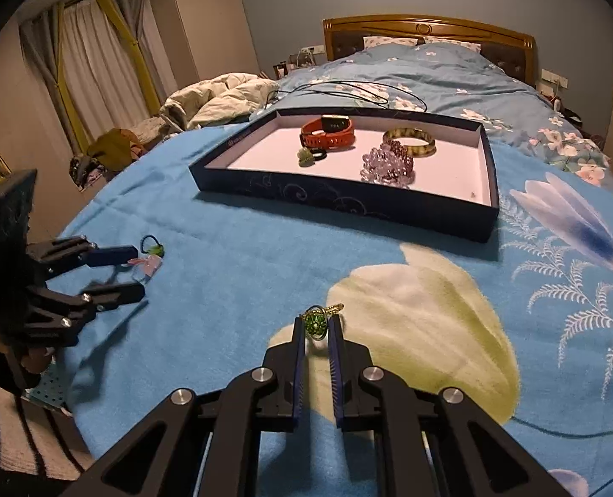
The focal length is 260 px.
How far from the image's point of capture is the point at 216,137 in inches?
15.73

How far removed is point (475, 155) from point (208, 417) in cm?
32.4

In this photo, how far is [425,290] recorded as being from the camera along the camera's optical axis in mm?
140

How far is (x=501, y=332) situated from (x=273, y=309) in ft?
0.45

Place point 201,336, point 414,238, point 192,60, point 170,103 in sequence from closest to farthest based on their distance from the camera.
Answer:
point 201,336 < point 414,238 < point 170,103 < point 192,60

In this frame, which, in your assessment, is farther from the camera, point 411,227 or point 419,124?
point 419,124

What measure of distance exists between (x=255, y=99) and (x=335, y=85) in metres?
0.36

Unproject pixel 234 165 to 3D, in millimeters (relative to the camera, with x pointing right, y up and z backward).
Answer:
(-92, 107, -311)

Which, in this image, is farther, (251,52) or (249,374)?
(251,52)

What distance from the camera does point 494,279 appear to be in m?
0.13

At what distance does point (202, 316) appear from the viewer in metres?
0.16

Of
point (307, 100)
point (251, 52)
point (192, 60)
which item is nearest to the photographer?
point (307, 100)

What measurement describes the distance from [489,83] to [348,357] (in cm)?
138.7

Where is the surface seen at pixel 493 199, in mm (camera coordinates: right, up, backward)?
(134, 38, -150)

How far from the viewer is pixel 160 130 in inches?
33.30

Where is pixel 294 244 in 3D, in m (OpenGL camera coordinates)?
(-0.009, 0.003, -0.189)

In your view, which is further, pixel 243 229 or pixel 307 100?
pixel 307 100

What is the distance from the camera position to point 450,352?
0.11m

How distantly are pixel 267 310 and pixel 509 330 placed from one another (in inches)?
5.72

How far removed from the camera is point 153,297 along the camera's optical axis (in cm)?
17.9

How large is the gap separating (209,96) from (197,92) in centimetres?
5.5

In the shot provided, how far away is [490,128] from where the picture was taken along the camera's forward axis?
0.53m

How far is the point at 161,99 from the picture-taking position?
2.01m
